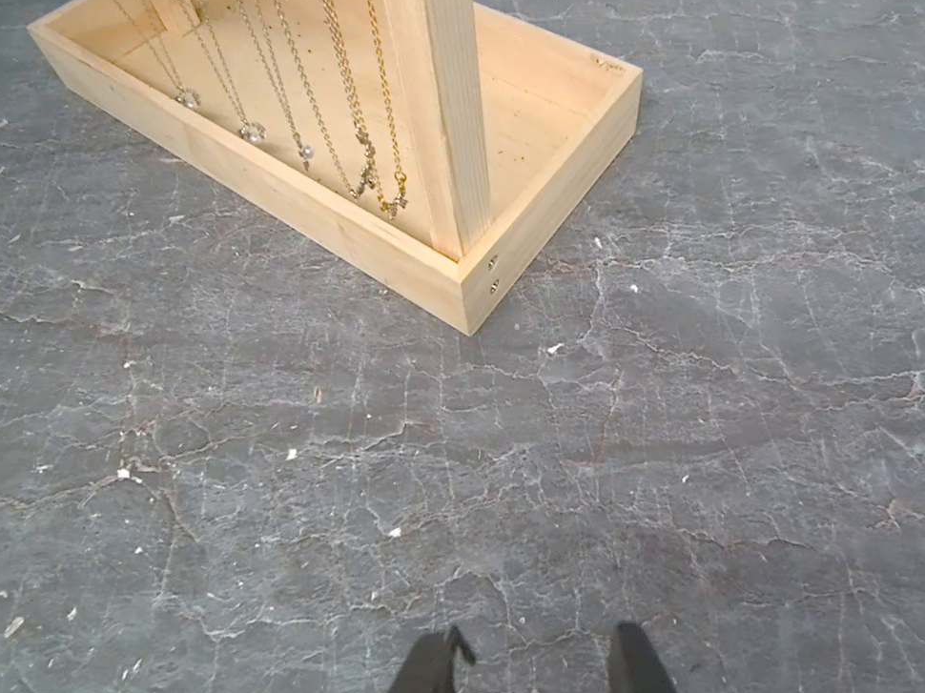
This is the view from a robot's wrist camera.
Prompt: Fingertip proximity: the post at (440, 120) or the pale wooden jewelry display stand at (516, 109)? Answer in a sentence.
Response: My pick is the post.

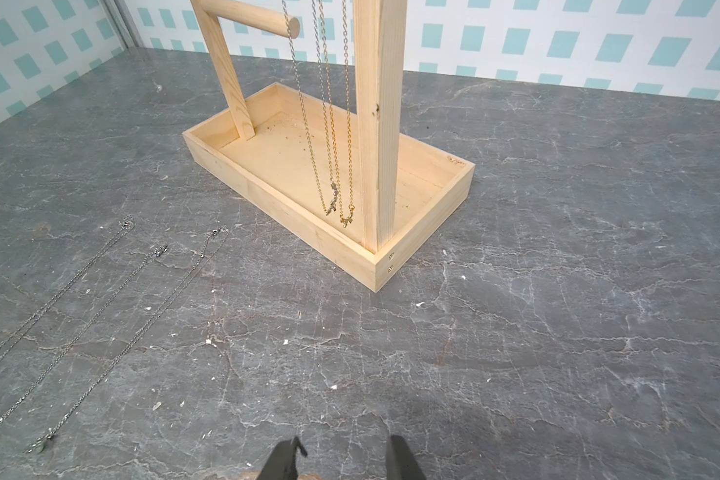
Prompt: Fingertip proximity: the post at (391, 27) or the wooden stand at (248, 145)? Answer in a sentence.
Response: My pick is the post.

